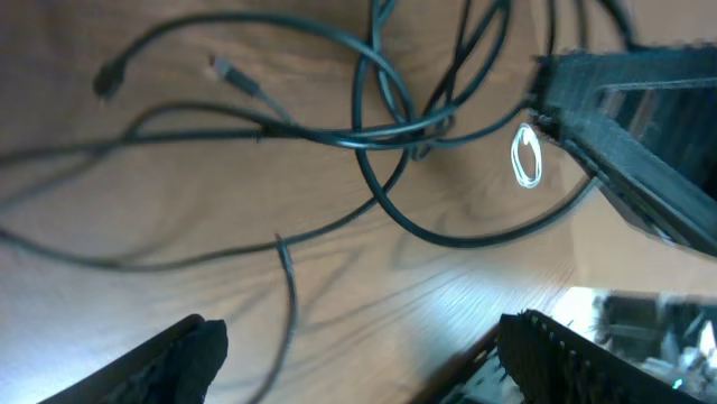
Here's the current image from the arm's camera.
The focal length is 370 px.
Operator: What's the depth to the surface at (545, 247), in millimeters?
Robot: 717 millimeters.
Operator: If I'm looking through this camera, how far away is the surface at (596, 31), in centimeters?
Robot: The camera is 68.2 centimeters from the surface at (596, 31).
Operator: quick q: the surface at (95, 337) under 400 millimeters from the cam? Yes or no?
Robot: Yes
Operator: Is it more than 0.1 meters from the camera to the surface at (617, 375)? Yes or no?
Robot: No
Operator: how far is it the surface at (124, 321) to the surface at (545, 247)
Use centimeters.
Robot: Straight line: 70.6 centimeters.
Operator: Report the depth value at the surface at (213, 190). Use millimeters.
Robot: The surface at (213, 190) sits about 289 millimeters away.
